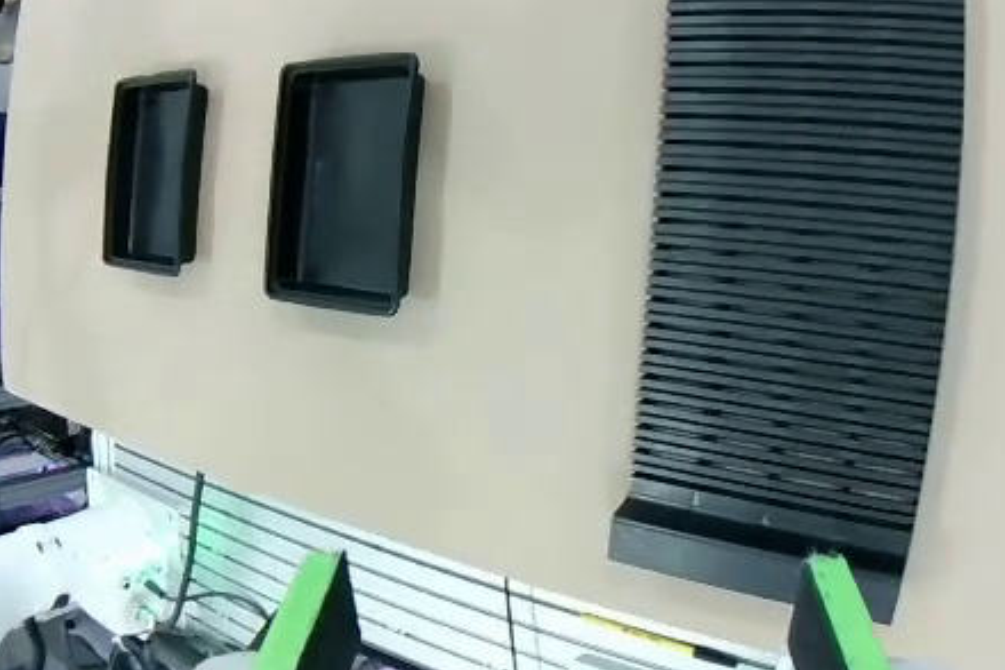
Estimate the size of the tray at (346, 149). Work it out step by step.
Real span: about 19.0 cm
Edges: (333, 306), (353, 58)
Span in the image = sqrt((353 - 333)^2 + (306 - 58)^2) = 249 px
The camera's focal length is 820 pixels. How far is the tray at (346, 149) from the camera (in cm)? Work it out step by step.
Depth = focal length * real span / span in the image = 820 * 19.0 / 249 = 62.6 cm
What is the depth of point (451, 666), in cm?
80.0
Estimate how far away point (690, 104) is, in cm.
47.0
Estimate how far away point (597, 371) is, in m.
0.54
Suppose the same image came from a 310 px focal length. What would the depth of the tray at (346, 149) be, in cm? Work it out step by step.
Depth = focal length * real span / span in the image = 310 * 19.0 / 249 = 23.7 cm
